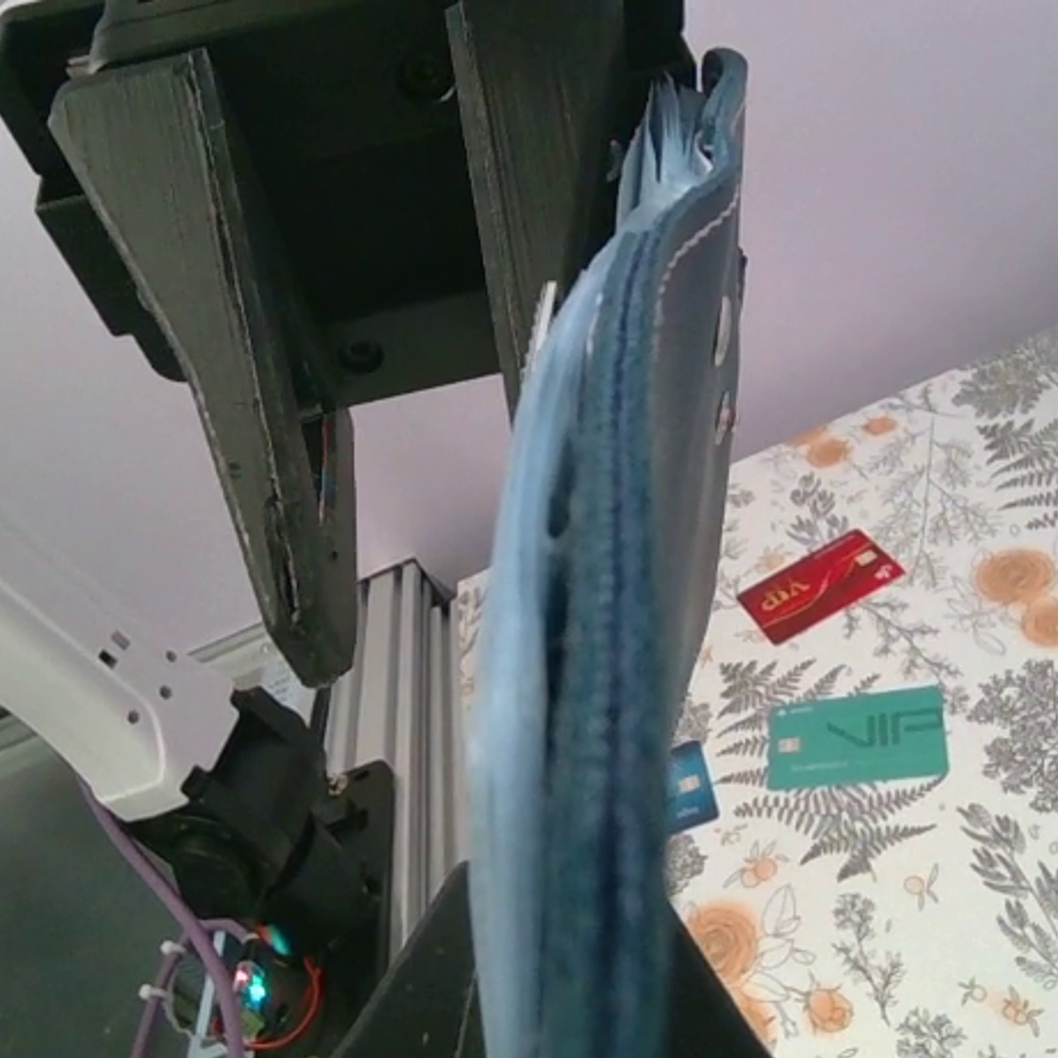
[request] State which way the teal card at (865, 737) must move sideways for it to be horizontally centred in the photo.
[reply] left
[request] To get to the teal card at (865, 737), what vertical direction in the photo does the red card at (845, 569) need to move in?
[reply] down
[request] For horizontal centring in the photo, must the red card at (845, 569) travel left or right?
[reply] left
